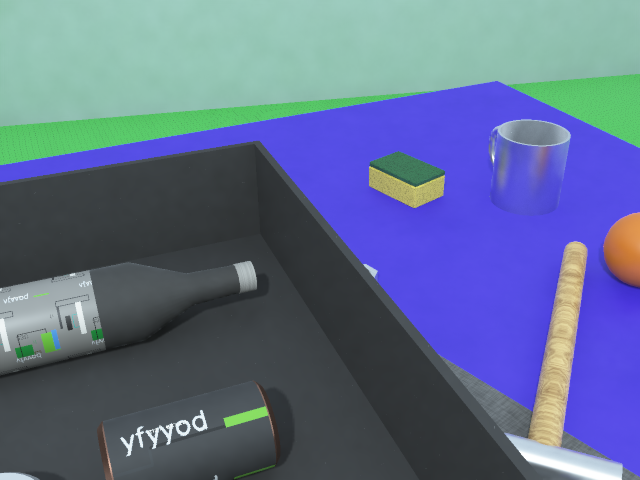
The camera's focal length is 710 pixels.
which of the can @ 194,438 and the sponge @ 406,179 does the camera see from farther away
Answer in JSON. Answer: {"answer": "sponge"}
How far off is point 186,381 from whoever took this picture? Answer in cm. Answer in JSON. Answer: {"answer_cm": 63.1}
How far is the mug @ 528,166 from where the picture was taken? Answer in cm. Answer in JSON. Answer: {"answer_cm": 85.9}
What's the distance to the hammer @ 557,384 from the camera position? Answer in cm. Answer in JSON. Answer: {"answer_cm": 58.8}
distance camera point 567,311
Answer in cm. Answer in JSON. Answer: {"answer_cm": 67.4}
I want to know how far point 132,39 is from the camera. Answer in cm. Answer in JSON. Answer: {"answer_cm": 327.4}
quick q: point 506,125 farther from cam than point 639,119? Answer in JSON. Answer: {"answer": false}
